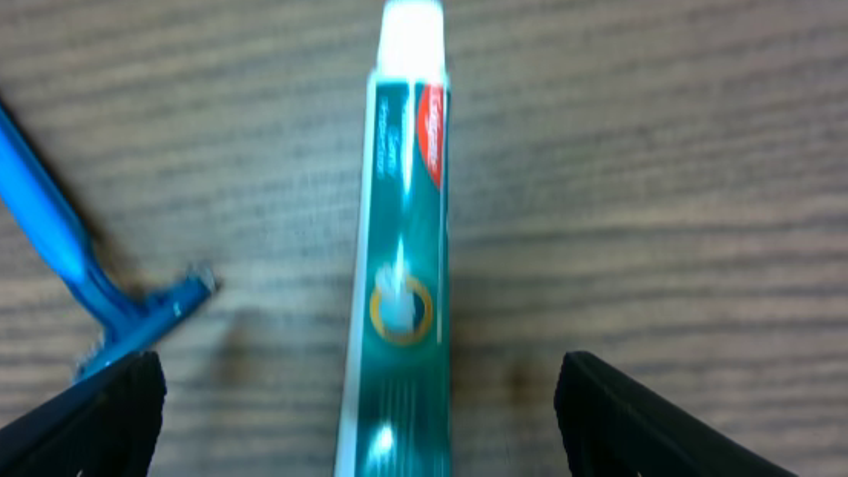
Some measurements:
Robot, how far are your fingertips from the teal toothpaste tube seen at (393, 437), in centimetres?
1.7 cm

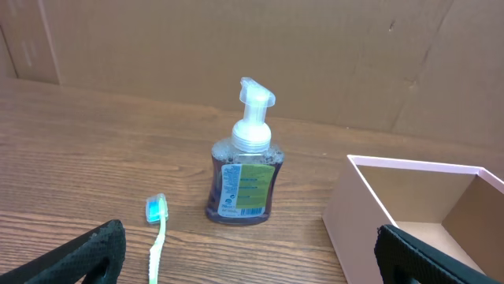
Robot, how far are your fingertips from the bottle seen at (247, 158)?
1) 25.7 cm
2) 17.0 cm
2

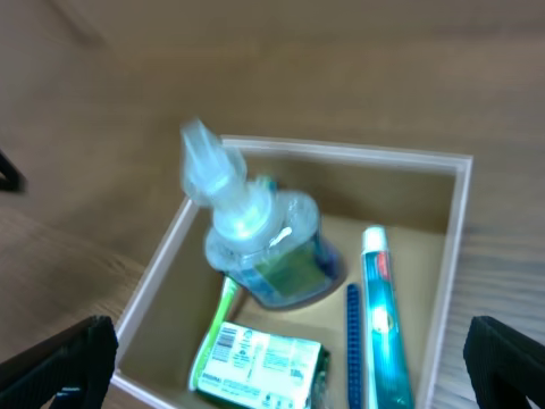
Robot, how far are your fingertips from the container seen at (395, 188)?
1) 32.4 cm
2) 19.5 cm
2

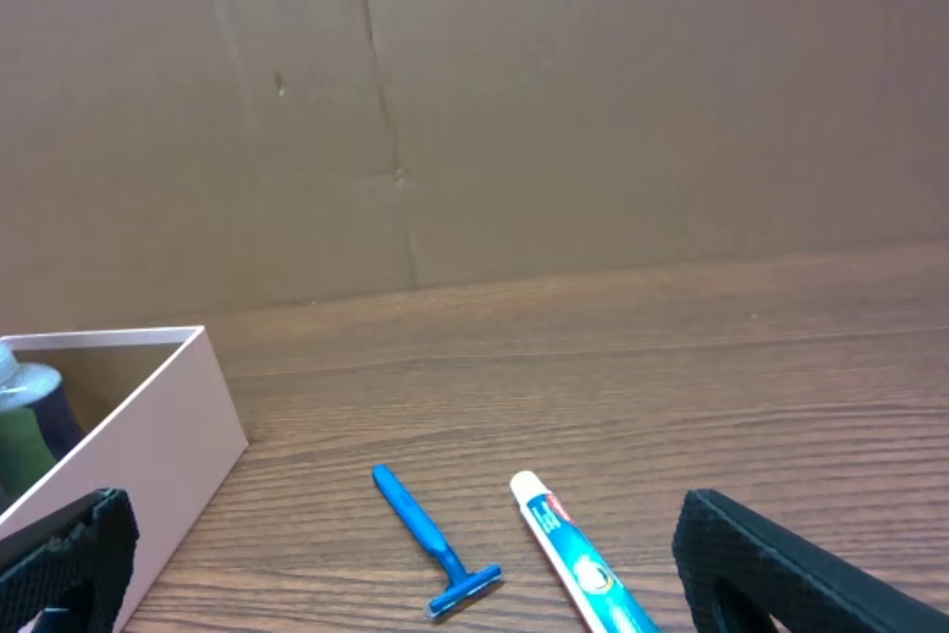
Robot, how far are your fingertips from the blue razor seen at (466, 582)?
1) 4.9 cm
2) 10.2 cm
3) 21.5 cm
3

